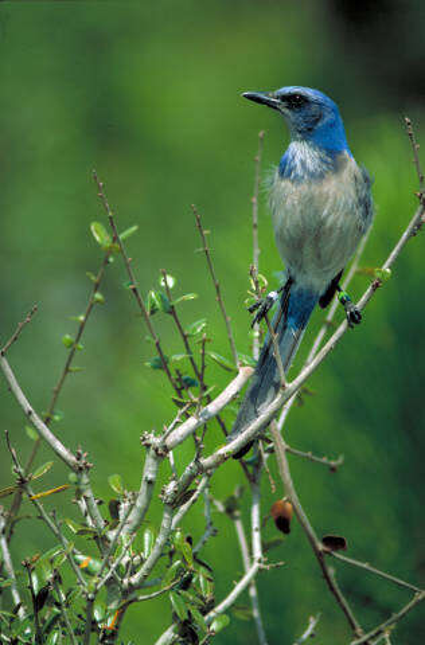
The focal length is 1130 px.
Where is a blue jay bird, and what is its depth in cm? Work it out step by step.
Location: (308, 230)
Edge pixels: (241, 456), (327, 98)
Apparent size = sqrt((327 - 241)^2 + (456 - 98)^2) = 368 px
Real size ≈ 27.8 cm
Distance = focal length * real size / apparent size = 1130 * 27.8 / 368 = 85.4 cm
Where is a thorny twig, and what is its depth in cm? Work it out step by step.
Location: (254, 233)
Edge pixels: (254, 359), (262, 131)
Apparent size = sqrt((262 - 254)^2 + (359 - 131)^2) = 228 px
Real size ≈ 14.1 cm
Distance = focal length * real size / apparent size = 1130 * 14.1 / 228 = 69.9 cm
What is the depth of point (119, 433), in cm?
76.5
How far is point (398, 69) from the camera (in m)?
1.153
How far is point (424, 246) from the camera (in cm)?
74.0
